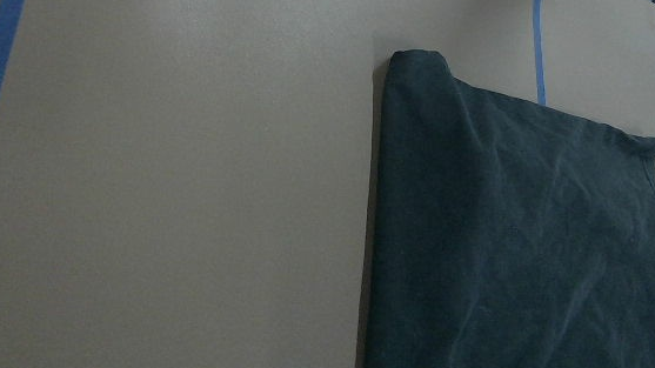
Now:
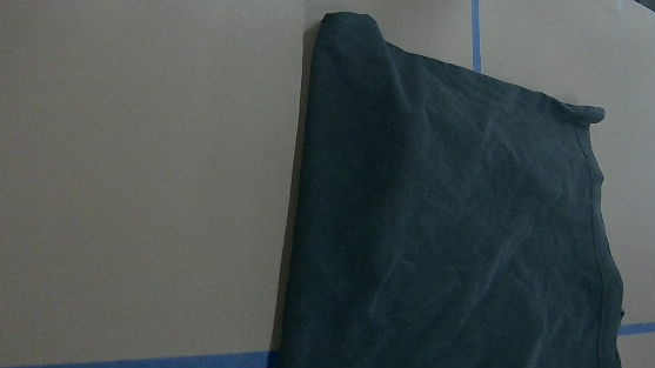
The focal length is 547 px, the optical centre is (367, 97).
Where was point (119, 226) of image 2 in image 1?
[203, 277]
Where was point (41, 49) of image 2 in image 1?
[127, 98]
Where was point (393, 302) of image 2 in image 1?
[470, 350]
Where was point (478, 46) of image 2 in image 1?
[541, 78]
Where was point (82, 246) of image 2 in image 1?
[168, 298]
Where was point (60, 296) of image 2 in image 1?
[148, 352]
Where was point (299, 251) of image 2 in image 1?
[377, 298]
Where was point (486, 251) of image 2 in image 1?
[560, 293]
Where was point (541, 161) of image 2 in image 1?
[611, 197]
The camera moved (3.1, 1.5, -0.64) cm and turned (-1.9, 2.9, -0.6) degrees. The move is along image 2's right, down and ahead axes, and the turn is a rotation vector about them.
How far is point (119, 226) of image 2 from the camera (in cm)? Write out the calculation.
Same point in image 1: (203, 277)
Lens distortion: small
Without the rotation = (203, 277) rotated by (1.9, -2.9, 0.6) degrees = (172, 258)
Parallax in x = 172 - 119 = 53 px
Pixels from centre = 172 - 367 = -195 px
Depth = (focal length * move right - pixels from centre * move ahead) / parallax = (547 * 3.1 - (-195) * (-0.64)) / 53 = (1695.7 - 124.8) / 53 = 1570.9 / 53 = 29.6 cm
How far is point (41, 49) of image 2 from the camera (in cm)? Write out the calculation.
Same point in image 1: (127, 98)
Lens distortion: small
Without the rotation = (127, 98) rotated by (1.9, -2.9, 0.6) degrees = (93, 77)
Parallax in x = 93 - 41 = 52 px
Pixels from centre = 93 - 367 = -274 px
Depth = (focal length * move right - pixels from centre * move ahead) / parallax = (547 * 3.1 - (-274) * (-0.64)) / 52 = (1695.7 - 175.36) / 52 = 1520.34 / 52 = 29.2 cm
